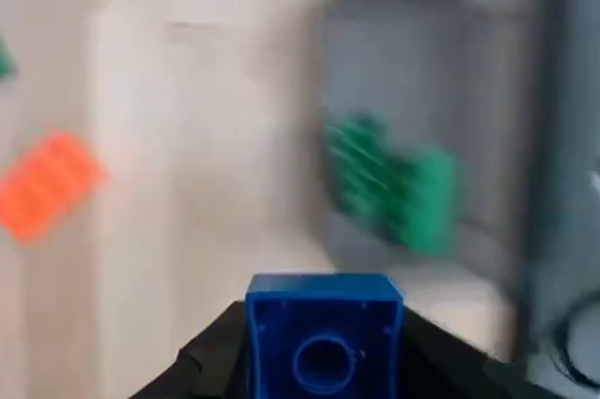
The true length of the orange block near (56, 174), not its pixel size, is 6.5 centimetres.
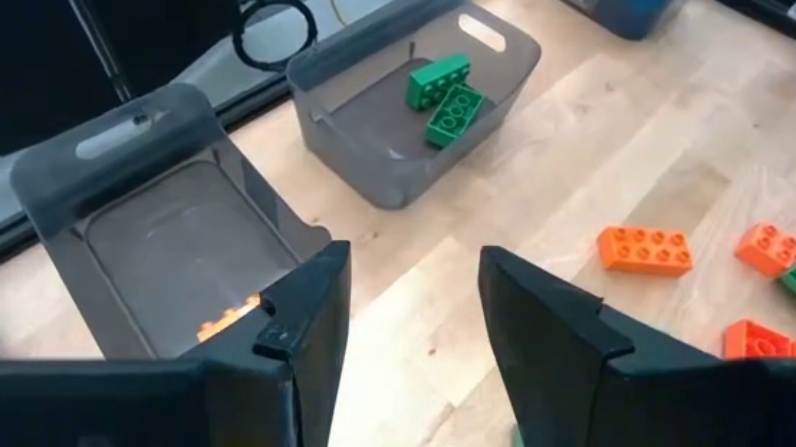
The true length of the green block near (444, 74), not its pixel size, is 6.7 centimetres.
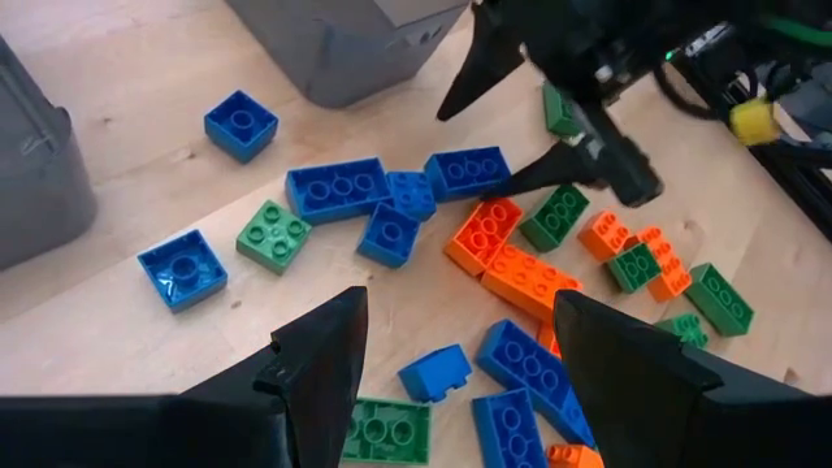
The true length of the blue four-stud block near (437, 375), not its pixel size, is 4.0 centimetres.
